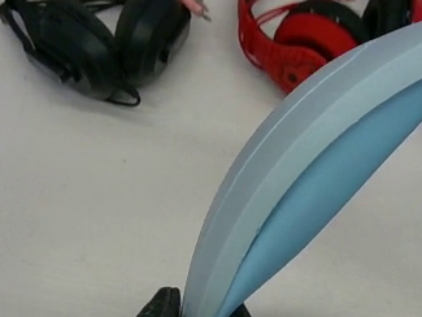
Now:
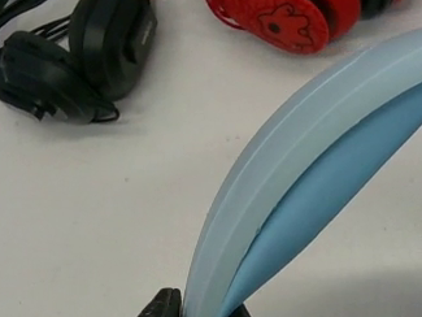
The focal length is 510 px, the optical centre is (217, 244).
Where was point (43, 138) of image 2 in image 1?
[49, 99]
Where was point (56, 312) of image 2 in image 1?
[28, 262]
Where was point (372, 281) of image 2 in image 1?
[316, 301]
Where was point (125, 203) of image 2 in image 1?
[119, 181]
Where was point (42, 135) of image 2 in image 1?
[49, 96]
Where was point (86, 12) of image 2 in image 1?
[141, 7]
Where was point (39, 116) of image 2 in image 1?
[64, 78]
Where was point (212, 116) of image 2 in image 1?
[214, 130]
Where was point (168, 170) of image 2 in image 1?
[165, 164]
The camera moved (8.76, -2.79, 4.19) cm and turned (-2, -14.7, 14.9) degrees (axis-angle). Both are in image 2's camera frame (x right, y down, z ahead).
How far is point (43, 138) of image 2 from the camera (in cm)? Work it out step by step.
Same point in image 1: (49, 99)
Lens distortion: small
Without the rotation = (49, 99) rotated by (2, 14.7, -14.9) degrees = (152, 118)
Parallax in x = 152 - 43 = 109 px
Pixels from centre = 152 - 217 = -65 px
Depth = (focal length * move right - pixels from centre * move ahead) / parallax = (510 * 8.76 - (-65) * 4.19) / 109 = (4467.6 - (-272.35)) / 109 = 4739.95 / 109 = 43.5 cm
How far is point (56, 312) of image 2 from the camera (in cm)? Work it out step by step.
Same point in image 1: (28, 262)
Lens distortion: small
Without the rotation = (28, 262) rotated by (2, 14.7, -14.9) degrees = (173, 273)
Parallax in x = 173 - 56 = 117 px
Pixels from centre = 173 - 217 = -44 px
Depth = (focal length * move right - pixels from centre * move ahead) / parallax = (510 * 8.76 - (-44) * 4.19) / 117 = (4467.6 - (-184.36)) / 117 = 4651.96 / 117 = 39.8 cm
